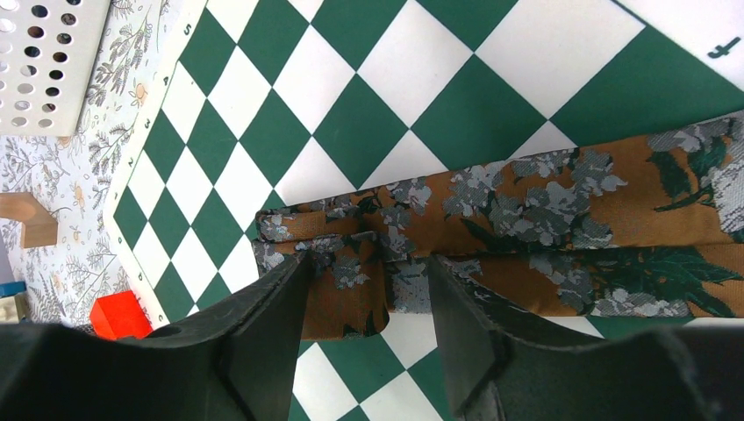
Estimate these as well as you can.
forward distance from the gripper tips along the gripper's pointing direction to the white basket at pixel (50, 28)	0.179 m
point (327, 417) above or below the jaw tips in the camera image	below
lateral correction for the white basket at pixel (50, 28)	left
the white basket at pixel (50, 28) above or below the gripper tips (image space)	above
